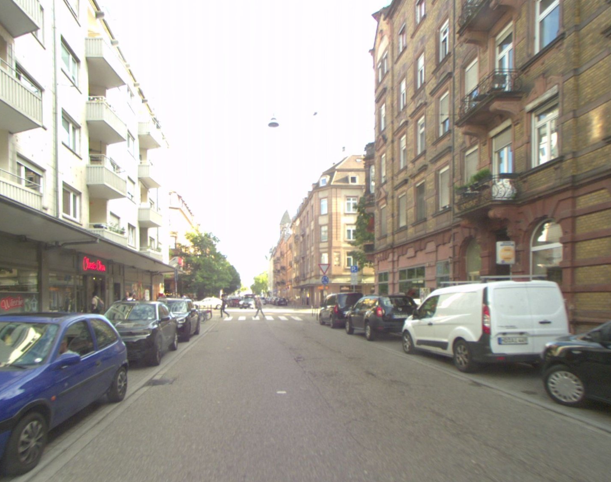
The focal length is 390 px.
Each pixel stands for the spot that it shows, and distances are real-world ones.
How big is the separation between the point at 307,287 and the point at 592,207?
159 ft

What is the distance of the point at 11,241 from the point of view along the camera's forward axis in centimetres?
1108

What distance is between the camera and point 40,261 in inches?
493

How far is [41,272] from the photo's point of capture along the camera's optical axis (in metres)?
12.5

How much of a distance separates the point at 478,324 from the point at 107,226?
55.5ft

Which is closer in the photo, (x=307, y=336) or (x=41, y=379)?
(x=41, y=379)

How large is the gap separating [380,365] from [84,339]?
697 centimetres

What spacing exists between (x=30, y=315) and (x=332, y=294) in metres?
40.0

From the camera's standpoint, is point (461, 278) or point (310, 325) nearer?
point (461, 278)

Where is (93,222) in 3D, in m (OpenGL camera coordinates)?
(-10.31, 0.92, -17.94)

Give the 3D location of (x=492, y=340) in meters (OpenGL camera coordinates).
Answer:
(3.31, -1.83, -7.29)

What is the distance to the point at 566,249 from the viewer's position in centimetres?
1191

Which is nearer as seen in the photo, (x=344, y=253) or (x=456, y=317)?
(x=456, y=317)

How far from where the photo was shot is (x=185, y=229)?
67121 mm

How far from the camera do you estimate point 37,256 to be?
12531mm

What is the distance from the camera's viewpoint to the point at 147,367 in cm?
871

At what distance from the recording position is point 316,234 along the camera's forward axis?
5229cm

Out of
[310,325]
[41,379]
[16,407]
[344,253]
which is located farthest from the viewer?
[344,253]

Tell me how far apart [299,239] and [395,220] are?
45301 mm

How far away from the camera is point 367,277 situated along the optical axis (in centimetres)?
5041

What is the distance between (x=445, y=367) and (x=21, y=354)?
865 centimetres

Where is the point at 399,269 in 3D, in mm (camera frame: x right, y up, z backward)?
(5398, -1851, -23958)

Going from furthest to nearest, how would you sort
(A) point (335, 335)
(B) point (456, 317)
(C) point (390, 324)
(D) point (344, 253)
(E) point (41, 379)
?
(D) point (344, 253) → (A) point (335, 335) → (C) point (390, 324) → (B) point (456, 317) → (E) point (41, 379)
